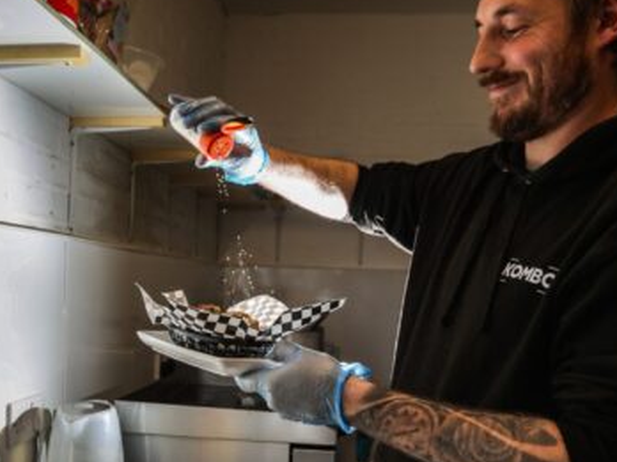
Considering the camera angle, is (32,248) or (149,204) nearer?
(32,248)

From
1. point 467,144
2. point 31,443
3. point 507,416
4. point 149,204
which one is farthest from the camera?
point 467,144

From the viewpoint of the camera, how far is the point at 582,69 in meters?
1.11

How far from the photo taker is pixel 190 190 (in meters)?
3.13

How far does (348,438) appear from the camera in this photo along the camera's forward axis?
2.34 m

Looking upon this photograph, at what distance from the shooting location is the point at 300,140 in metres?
3.84

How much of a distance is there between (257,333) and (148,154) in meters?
1.13

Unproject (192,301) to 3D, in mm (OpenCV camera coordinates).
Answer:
(-518, 320, 2928)

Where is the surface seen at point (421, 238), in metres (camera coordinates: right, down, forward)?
(0.21, 0.02, 1.33)

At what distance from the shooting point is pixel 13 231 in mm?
1386

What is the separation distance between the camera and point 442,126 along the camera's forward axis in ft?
12.5

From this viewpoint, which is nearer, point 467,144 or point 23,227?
point 23,227

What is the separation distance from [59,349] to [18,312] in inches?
9.2

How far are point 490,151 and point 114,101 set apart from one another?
820mm

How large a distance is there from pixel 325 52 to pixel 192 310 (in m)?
2.93

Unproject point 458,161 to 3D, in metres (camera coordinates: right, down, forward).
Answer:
(0.29, -0.13, 1.38)

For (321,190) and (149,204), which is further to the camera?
(149,204)

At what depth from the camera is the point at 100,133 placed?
1780 mm

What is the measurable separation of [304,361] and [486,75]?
55 cm

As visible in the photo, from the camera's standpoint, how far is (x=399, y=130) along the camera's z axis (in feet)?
12.6

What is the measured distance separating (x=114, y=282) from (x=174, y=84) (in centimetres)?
110

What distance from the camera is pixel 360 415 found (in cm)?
94

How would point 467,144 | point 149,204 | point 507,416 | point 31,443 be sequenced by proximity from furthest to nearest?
point 467,144, point 149,204, point 31,443, point 507,416
